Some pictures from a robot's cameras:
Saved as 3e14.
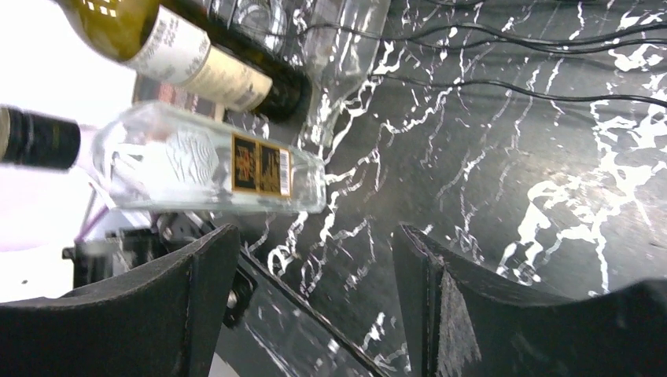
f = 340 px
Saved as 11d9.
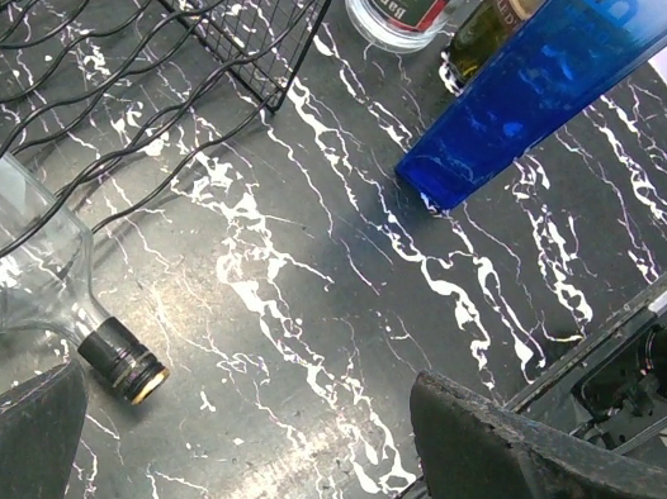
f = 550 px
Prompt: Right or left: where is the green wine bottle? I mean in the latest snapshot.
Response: Right

